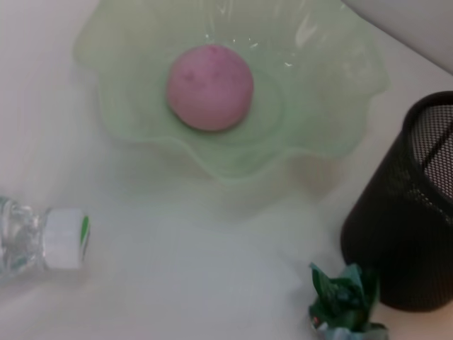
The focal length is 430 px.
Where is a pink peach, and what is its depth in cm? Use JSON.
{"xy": [210, 86], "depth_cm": 30.4}
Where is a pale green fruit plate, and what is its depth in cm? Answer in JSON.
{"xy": [318, 107], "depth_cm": 34.4}
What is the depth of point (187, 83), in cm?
30.5
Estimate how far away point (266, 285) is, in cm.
26.4
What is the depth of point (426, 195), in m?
0.19
